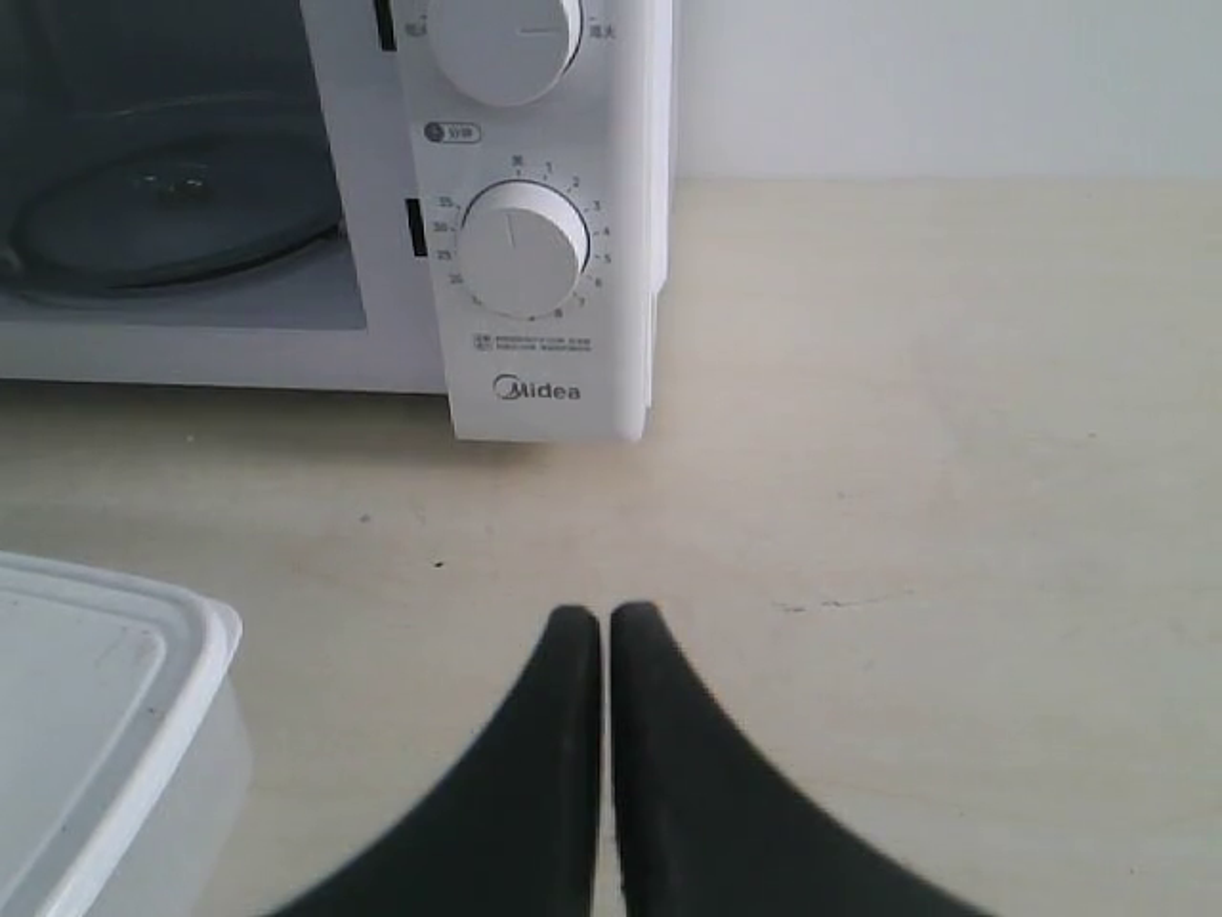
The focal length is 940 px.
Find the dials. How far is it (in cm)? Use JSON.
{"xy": [520, 251], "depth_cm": 31.8}
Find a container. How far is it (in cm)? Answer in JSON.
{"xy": [96, 734], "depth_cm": 23.7}
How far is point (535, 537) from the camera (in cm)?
37.1
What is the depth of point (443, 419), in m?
0.436
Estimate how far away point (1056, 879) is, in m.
0.257
